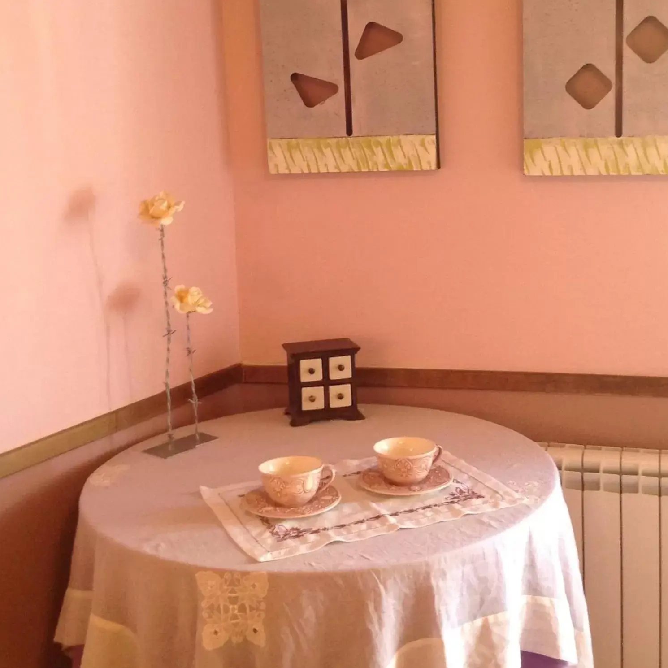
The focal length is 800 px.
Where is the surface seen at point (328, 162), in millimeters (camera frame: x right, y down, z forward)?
(-15, -456, 2107)

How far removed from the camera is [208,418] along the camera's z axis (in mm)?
2247

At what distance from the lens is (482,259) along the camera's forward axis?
206 cm

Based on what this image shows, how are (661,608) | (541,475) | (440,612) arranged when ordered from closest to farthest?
1. (440,612)
2. (541,475)
3. (661,608)

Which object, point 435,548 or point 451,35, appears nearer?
point 435,548

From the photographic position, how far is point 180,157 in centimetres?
205

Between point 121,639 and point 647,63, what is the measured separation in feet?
5.39

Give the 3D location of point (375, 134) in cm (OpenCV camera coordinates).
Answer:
(11, -52, 205)

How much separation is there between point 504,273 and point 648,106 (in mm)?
528

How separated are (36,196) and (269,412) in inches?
31.7

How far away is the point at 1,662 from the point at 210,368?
87cm

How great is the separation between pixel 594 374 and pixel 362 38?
1044 mm

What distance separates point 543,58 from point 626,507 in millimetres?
1088

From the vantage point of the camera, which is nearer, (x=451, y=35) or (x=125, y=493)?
(x=125, y=493)

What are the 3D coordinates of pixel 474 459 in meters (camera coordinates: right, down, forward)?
(0.29, 0.26, 1.65)

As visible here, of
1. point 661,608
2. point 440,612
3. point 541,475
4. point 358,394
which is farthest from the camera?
point 358,394

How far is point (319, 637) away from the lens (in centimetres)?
121

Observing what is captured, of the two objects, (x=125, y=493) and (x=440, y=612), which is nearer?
(x=440, y=612)

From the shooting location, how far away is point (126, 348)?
6.20 ft

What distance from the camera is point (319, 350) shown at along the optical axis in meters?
1.95

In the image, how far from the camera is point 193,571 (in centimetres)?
124

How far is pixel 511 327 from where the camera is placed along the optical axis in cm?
207

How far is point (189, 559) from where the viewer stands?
1.26m
